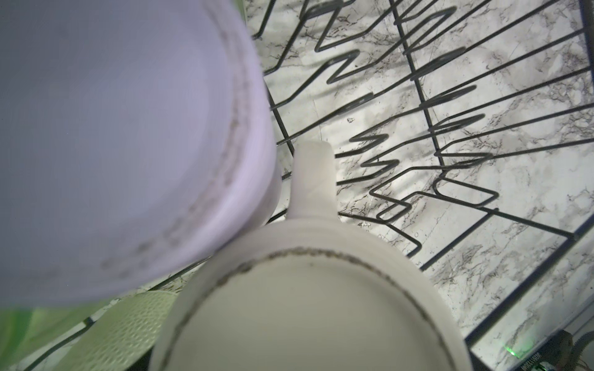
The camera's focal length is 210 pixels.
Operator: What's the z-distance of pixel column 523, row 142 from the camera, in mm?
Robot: 300 mm
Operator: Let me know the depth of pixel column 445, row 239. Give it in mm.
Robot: 270 mm
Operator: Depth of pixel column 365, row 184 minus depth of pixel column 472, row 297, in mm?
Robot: -67 mm
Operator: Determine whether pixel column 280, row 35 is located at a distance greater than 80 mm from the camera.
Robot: yes
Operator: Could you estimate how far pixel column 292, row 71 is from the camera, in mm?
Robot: 194 mm
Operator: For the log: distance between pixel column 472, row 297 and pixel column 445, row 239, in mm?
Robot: 102 mm
